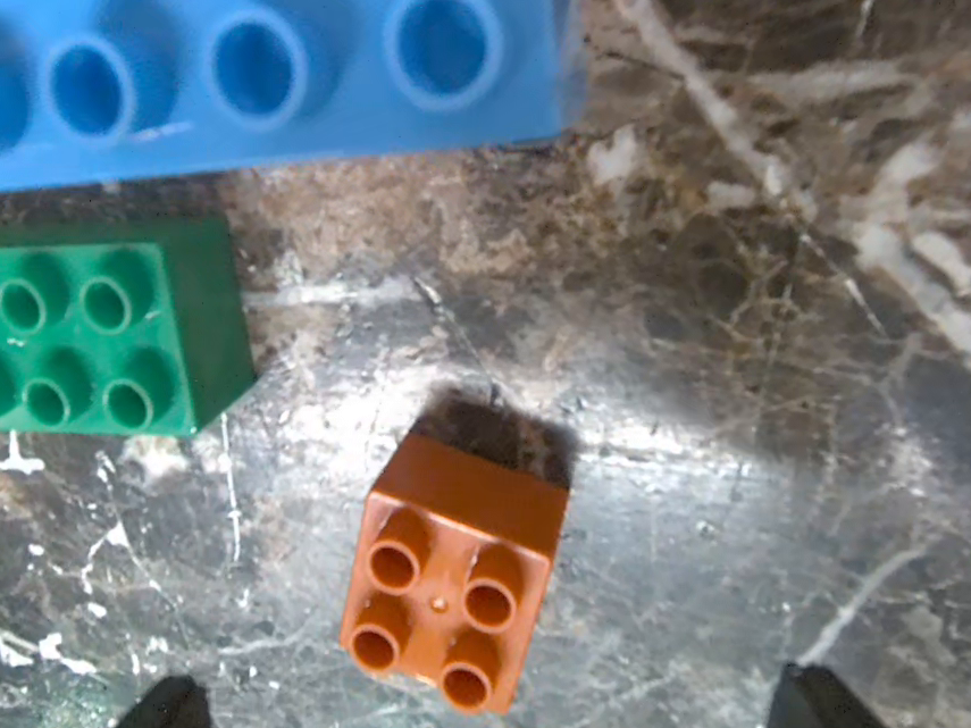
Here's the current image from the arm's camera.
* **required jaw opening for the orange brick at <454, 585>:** 3 cm
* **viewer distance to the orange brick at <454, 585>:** 13 cm
